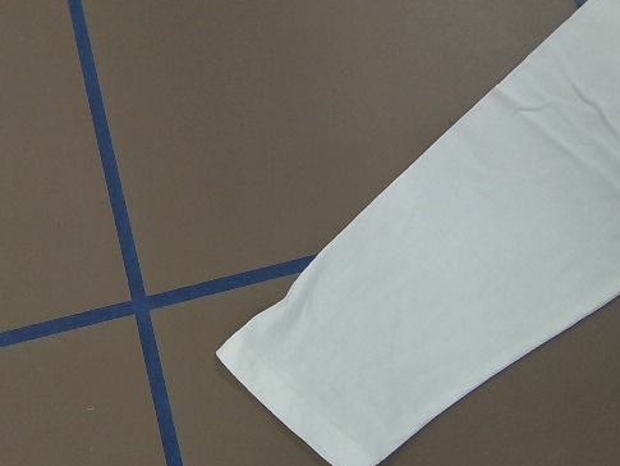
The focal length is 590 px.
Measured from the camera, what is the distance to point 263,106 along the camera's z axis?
0.45 meters

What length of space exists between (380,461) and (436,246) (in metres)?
0.15

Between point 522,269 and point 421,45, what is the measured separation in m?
0.19

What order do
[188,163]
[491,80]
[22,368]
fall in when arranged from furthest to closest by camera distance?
[491,80] → [188,163] → [22,368]

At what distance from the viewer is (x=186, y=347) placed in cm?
39.9

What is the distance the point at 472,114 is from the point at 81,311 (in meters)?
0.32

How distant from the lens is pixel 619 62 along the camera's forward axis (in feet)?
1.61

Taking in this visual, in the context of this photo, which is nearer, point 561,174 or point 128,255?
point 128,255

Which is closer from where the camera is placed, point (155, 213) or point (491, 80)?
point (155, 213)

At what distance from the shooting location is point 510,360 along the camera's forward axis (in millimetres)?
416

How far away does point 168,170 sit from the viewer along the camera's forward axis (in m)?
0.43

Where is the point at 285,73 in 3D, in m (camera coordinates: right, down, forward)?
(-0.019, -0.122, 0.462)

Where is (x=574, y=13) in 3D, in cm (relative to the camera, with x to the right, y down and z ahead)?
(21.7, -17.9, 50.1)

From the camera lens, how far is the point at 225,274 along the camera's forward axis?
415mm

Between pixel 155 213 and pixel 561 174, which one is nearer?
pixel 155 213

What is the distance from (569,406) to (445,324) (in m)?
0.10

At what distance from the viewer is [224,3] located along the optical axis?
0.47m

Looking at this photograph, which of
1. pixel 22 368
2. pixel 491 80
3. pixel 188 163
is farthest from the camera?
pixel 491 80

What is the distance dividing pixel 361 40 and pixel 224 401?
0.29 metres

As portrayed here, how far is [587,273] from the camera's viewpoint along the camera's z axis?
438 millimetres

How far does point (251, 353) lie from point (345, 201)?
5.12 inches

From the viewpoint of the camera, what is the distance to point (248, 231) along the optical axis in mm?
425

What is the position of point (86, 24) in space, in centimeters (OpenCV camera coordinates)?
(-17.1, -15.8, 45.8)
